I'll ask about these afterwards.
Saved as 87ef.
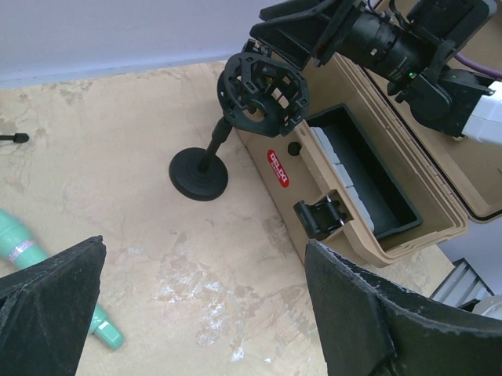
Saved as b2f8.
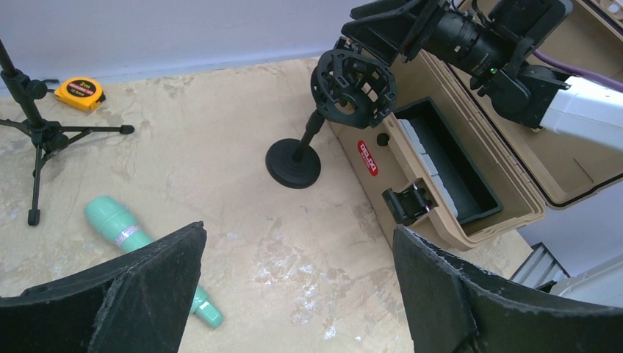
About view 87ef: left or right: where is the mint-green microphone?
left
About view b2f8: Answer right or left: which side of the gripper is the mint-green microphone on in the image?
left
